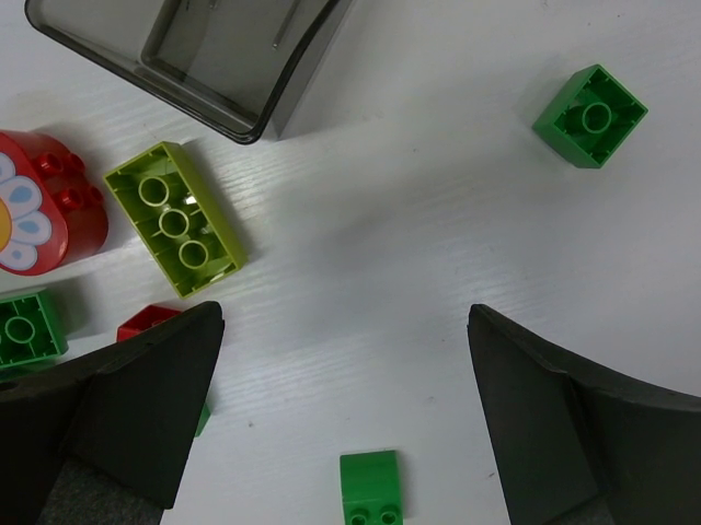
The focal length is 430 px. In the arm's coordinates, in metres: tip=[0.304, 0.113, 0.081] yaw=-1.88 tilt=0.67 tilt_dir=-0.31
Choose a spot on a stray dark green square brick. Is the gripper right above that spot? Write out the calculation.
Stray dark green square brick: at (593, 115)
Going straight down, the gripper lands at: (349, 270)
Error right in the picture: about 0.110 m
Error up in the picture: about 0.074 m
Picture right, in the arm's axes = (cos(yaw), sin(yaw)) = (cos(-1.88), sin(-1.88)) = (-0.304, -0.953)
Picture up, in the arm's axes = (-sin(yaw), cos(yaw)) = (0.953, -0.304)
Move = error right * picture right + error up * picture up = 0.110 * (-0.304, -0.953) + 0.074 * (0.953, -0.304) = (0.037, -0.127) m
New position = tip + move = (0.304, 0.113) + (0.037, -0.127) = (0.341, -0.014) m
Length of the move = sqrt(0.037^2 + (-0.127)^2) = 0.132 m
Lined up (within 0.02 m)? 0.132 >= 0.02, so no
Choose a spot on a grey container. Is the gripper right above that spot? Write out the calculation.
Grey container: at (203, 55)
Going straight down, the gripper lands at: (349, 270)
Error right in the picture: about -0.066 m
Error up in the picture: about 0.101 m
Picture right, in the arm's axes = (cos(yaw), sin(yaw)) = (cos(-1.88), sin(-1.88)) = (-0.304, -0.953)
Picture up, in the arm's axes = (-sin(yaw), cos(yaw)) = (0.953, -0.304)
Move = error right * picture right + error up * picture up = -0.066 * (-0.304, -0.953) + 0.101 * (0.953, -0.304) = (0.116, 0.032) m
New position = tip + move = (0.304, 0.113) + (0.116, 0.032) = (0.420, 0.145) m
Length of the move = sqrt(0.116^2 + 0.032^2) = 0.120 m
Lined up (within 0.02 m)? 0.120 >= 0.02, so no
